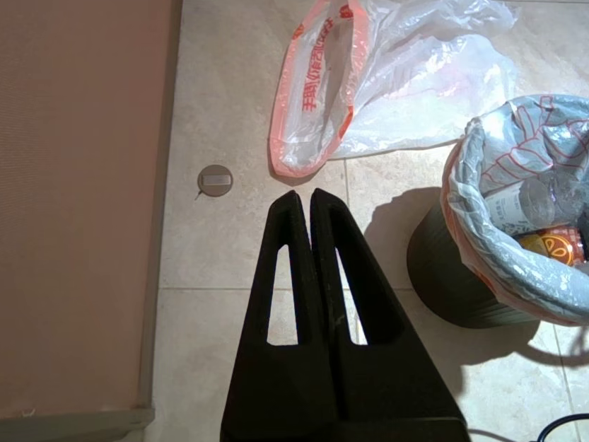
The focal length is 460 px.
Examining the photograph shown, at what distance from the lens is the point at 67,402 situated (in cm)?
38.7

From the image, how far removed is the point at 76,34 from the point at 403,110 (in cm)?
58.6

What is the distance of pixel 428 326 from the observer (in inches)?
28.44

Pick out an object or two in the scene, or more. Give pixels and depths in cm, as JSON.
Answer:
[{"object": "black bin", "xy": [441, 278], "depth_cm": 63.7}, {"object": "full trash bag", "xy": [561, 278], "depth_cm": 44.4}, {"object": "limp new bag", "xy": [413, 71], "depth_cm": 86.0}]

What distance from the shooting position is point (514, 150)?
53.4 cm

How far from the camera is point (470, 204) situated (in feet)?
1.503

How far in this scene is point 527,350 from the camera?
727mm

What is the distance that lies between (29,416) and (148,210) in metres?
0.347

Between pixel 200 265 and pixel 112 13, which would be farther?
pixel 200 265

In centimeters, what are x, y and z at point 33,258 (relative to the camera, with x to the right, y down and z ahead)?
(-19.9, 2.8, 33.7)

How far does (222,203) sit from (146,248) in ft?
0.560

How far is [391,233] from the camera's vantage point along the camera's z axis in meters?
0.773

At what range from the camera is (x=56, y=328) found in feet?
1.212

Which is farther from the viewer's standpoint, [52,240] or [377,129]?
[377,129]

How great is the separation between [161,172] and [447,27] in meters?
0.571

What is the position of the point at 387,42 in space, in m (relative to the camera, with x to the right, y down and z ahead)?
(0.163, -0.316, 0.823)

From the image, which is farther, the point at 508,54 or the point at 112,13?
the point at 508,54

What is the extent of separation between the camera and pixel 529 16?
99.8cm
